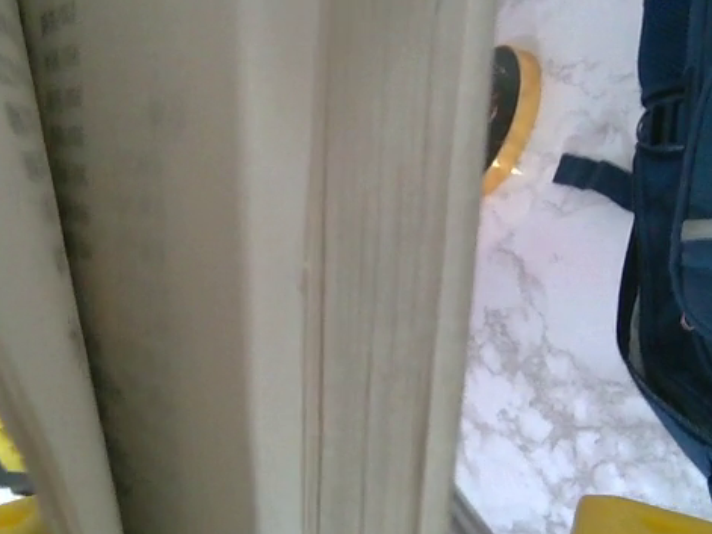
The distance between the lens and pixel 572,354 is 43.1 centimeters.
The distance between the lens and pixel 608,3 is 49.4 centimeters.
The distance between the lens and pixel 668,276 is 32.0 centimeters.
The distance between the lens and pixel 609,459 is 37.5 centimeters.
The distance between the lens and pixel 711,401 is 26.4 centimeters.
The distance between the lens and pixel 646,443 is 35.4 centimeters.
